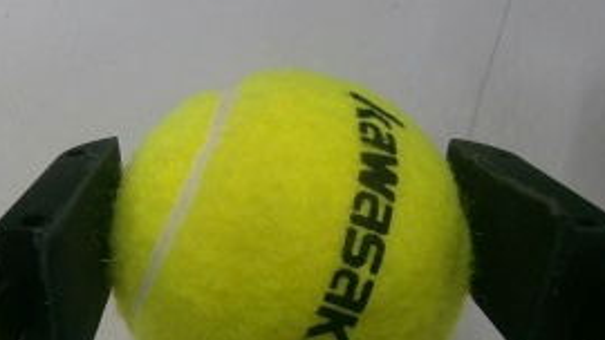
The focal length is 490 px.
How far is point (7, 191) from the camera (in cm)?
14.6
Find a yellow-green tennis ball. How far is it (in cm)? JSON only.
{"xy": [292, 249], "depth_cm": 7.4}
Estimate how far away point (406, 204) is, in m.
0.079
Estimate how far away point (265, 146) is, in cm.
7.8
